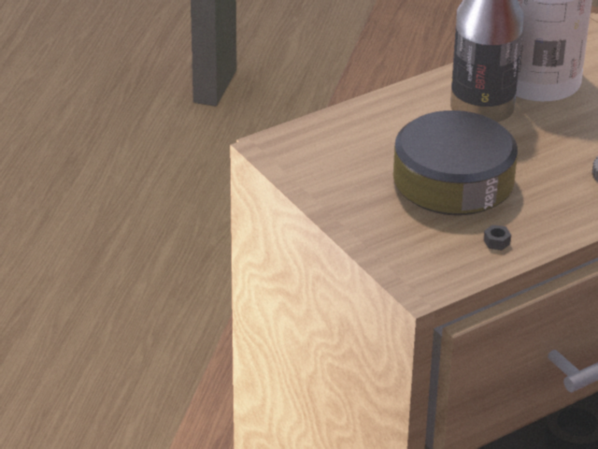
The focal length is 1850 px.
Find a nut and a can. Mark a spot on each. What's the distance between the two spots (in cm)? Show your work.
Nut: pixel (497, 238), depth ≈ 123.4 cm
Can: pixel (455, 162), depth ≈ 125.7 cm
Gap across the image ≈ 5.8 cm
Depth gap = 125.7 - 123.4 = 2.3 cm
Distance = √(gap across the image² + depth gap²) = √(5.8² + 2.3²) = 6.2 cm
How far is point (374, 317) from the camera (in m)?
1.228
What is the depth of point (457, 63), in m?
1.341
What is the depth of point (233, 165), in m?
1.337
